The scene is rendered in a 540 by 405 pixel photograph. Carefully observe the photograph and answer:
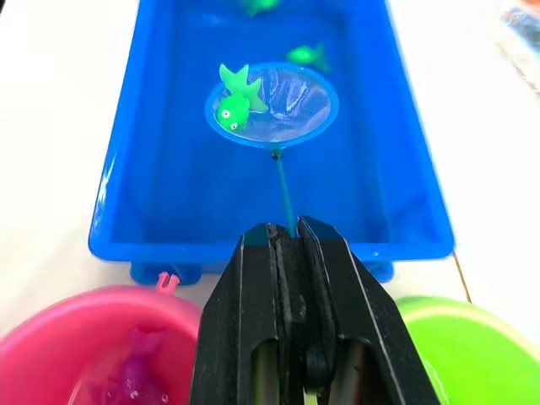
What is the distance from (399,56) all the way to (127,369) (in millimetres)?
268

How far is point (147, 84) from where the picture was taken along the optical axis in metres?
0.23

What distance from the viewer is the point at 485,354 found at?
170mm

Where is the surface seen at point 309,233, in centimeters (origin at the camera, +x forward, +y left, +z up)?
(7.7, -0.9, -0.8)

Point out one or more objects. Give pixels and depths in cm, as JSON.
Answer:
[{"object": "green toy fish", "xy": [234, 101], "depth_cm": 19.4}, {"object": "pink fish", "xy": [139, 364], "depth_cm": 17.5}]

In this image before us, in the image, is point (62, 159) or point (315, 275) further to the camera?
point (62, 159)

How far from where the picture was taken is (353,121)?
290mm

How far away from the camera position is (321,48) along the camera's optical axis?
0.32 m

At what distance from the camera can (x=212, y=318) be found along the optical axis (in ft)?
0.20

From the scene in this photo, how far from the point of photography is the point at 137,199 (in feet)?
0.68

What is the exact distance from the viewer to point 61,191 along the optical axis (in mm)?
254

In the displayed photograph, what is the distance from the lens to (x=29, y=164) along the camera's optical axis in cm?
26.1

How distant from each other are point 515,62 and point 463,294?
0.29 metres

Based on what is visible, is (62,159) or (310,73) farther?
(62,159)

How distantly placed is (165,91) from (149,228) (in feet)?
0.38

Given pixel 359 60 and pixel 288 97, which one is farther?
pixel 359 60

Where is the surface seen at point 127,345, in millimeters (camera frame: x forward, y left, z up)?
(175, 77, -78)

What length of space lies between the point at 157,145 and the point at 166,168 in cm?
1.8
